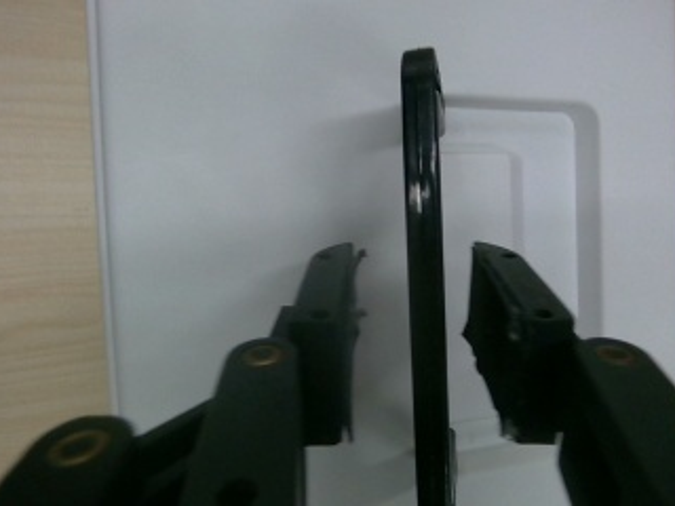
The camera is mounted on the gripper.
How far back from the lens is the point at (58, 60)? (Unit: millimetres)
237 mm.
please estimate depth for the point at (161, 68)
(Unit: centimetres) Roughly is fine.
11 cm.
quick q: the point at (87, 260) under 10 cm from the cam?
No.
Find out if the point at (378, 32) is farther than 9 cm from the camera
Yes.
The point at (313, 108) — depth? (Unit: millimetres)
119 mm.
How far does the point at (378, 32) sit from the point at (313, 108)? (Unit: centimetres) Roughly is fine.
3 cm.
